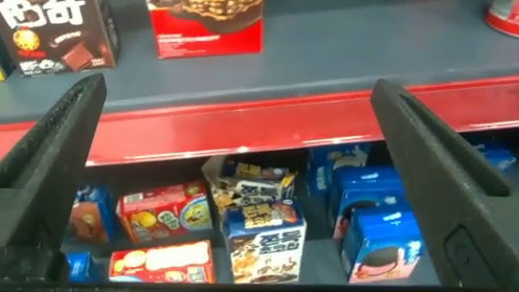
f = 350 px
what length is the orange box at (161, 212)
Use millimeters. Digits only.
152
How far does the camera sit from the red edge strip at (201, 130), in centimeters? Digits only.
28
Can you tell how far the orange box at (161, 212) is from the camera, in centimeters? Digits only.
59
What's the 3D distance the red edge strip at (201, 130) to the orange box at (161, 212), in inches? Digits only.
14
